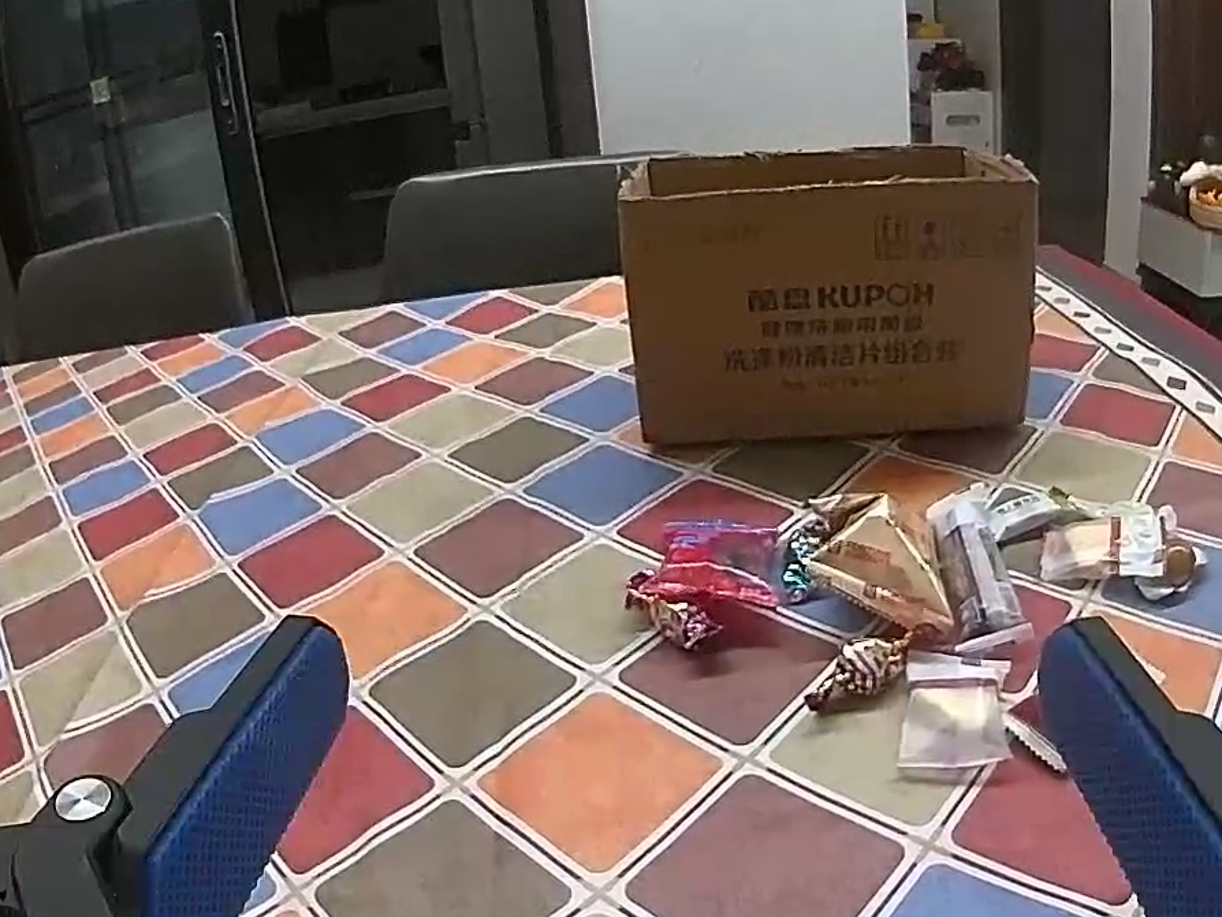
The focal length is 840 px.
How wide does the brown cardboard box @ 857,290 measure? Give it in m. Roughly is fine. 0.22 m.
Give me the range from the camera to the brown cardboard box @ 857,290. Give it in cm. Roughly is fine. 45 cm.
